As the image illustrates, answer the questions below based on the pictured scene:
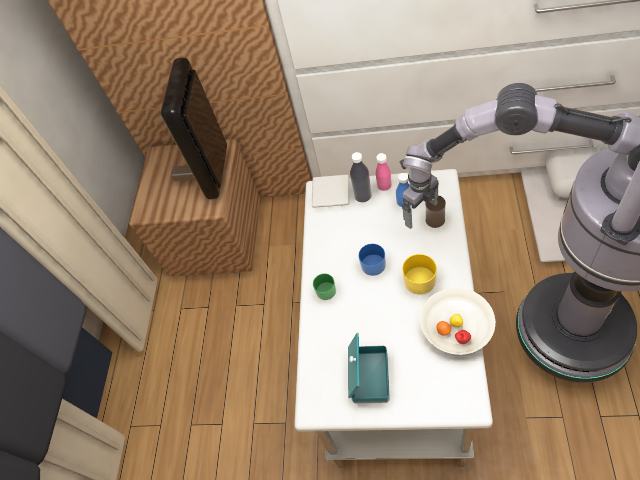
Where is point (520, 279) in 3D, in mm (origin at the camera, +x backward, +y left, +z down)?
(-2585, -916, 180)

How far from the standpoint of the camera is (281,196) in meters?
3.08

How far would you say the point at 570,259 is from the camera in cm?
168.8

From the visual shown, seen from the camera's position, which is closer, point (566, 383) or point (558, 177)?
point (566, 383)

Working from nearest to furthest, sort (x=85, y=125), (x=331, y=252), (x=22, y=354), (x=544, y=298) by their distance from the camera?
(x=22, y=354) < (x=331, y=252) < (x=544, y=298) < (x=85, y=125)

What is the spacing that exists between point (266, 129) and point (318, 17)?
0.65 metres

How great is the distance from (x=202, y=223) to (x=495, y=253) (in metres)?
1.37

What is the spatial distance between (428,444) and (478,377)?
0.51 meters

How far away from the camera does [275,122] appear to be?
8.579ft

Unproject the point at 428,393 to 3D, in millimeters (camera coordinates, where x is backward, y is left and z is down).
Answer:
(-1651, -317, 448)

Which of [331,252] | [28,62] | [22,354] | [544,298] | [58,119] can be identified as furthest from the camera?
[58,119]

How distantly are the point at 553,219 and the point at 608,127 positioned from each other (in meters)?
1.42

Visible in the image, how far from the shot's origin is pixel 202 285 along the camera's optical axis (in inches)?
112.04

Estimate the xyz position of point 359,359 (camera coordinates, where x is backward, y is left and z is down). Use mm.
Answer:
(-1738, -121, 367)

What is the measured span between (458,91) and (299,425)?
61.68 inches

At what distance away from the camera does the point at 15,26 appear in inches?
91.05

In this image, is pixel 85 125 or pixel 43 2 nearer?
pixel 43 2

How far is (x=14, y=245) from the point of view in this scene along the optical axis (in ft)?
5.07

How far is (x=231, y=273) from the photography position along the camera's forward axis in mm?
2857

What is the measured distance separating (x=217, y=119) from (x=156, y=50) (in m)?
0.42

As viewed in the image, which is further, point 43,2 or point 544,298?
point 43,2

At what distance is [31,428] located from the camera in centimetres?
155.8

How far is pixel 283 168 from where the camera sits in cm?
288.6
